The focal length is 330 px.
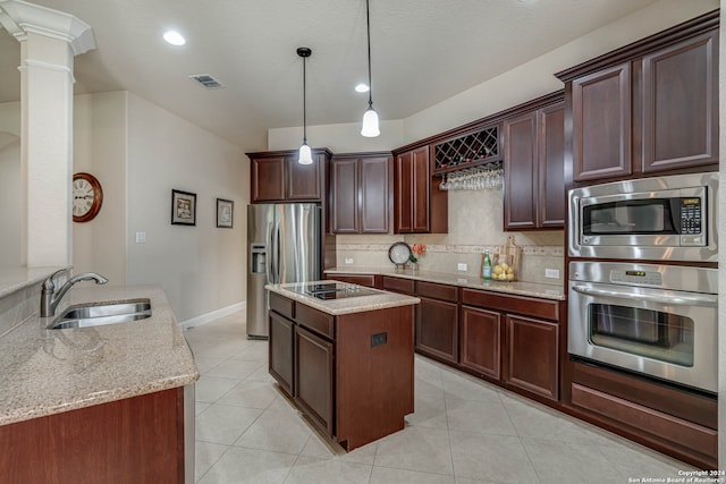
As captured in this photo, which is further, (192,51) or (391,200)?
(391,200)

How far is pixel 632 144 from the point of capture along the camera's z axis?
77.3 inches

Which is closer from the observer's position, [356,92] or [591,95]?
[591,95]

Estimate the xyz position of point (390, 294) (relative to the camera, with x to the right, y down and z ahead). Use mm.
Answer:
(198, 372, 2324)

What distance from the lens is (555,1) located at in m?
2.21

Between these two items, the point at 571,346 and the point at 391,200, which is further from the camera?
the point at 391,200

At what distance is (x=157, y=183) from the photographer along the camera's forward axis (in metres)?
3.95

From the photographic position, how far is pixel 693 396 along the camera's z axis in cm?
174

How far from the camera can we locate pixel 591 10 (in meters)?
2.30

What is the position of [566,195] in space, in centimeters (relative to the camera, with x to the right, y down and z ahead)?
(144, -33, 230)

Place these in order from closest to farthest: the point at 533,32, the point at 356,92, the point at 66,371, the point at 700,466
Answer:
the point at 66,371
the point at 700,466
the point at 533,32
the point at 356,92

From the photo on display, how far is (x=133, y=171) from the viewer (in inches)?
143

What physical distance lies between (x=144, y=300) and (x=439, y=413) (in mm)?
2121

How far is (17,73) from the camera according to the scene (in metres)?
3.22

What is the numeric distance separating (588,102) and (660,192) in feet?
2.43

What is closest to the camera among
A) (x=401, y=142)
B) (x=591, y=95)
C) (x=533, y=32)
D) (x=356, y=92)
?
(x=591, y=95)

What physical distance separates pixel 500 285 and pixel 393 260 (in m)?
1.64

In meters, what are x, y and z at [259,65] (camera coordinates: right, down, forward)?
(-0.95, -1.62, 2.99)

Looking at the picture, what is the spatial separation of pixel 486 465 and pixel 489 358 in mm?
1000

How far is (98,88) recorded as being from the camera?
3465 mm

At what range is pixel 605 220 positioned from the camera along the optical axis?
81.8 inches

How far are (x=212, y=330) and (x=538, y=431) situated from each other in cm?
394

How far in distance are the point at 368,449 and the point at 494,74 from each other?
3.40 meters
